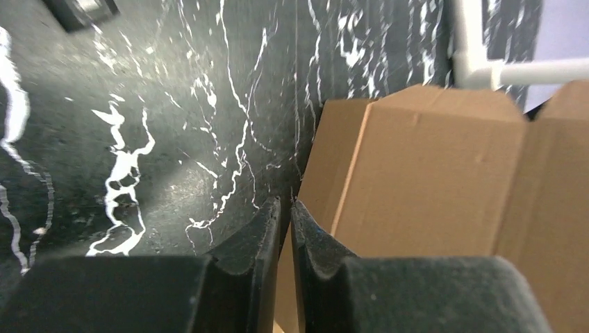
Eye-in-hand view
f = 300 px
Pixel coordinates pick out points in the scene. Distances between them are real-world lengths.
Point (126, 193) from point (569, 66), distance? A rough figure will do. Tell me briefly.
Point (126, 193) and point (569, 66) sit about 41 centimetres from each other.
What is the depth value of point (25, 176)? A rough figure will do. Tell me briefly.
Looking through the camera, point (25, 176) is about 14 centimetres away.
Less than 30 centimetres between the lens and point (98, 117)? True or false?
True.
